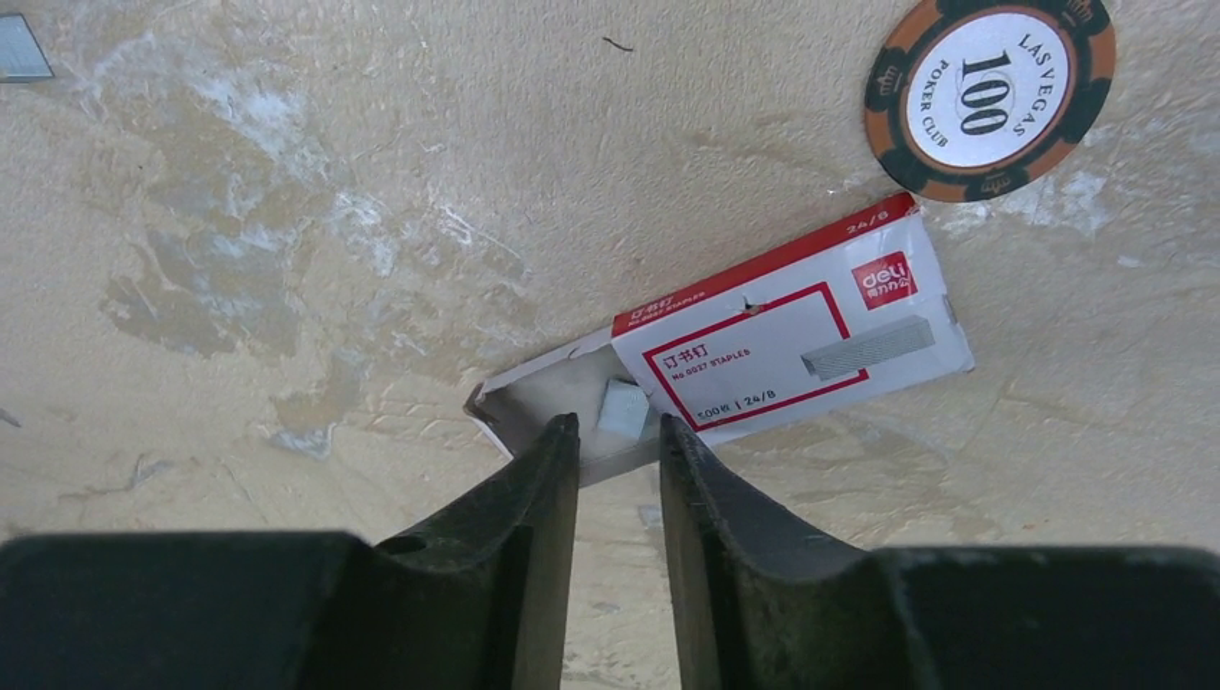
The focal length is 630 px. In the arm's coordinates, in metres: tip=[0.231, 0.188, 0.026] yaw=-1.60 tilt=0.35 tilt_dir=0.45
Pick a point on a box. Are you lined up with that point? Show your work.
Box: pixel (815, 329)
Going straight down, the gripper lands at: (623, 427)
Offset right in the picture ≈ 0.041 m
Offset up in the picture ≈ 0.035 m
Picture right, in the arm's axes = (cos(yaw), sin(yaw)) = (cos(-1.60), sin(-1.60)) = (-0.029, -1.000)
Picture up, in the arm's axes = (-sin(yaw), cos(yaw)) = (1.000, -0.029)
Move = offset right × picture right + offset up × picture up = 0.041 × (-0.029, -1.000) + 0.035 × (1.000, -0.029) = (0.034, -0.042) m
Target = tip + move = (0.231, 0.188) + (0.034, -0.042) = (0.265, 0.146) m
Distance to move = √(0.034² + (-0.042)²) = 0.054 m
Lined up (within 0.02 m)? 0.054 ≥ 0.02, so no
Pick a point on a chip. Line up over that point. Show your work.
Chip: pixel (993, 71)
Going straight down, the gripper lands at: (623, 427)
Offset right in the picture ≈ 0.065 m
Offset up in the picture ≈ 0.086 m
Picture right, in the arm's axes = (cos(yaw), sin(yaw)) = (cos(-1.60), sin(-1.60)) = (-0.029, -1.000)
Picture up, in the arm's axes = (-sin(yaw), cos(yaw)) = (1.000, -0.029)
Move = offset right × picture right + offset up × picture up = 0.065 × (-0.029, -1.000) + 0.086 × (1.000, -0.029) = (0.084, -0.067) m
Target = tip + move = (0.231, 0.188) + (0.084, -0.067) = (0.315, 0.121) m
Distance to move = √(0.084² + (-0.067)²) = 0.107 m
Lined up before moving (within 0.02 m)? 0.107 ≥ 0.02, so no
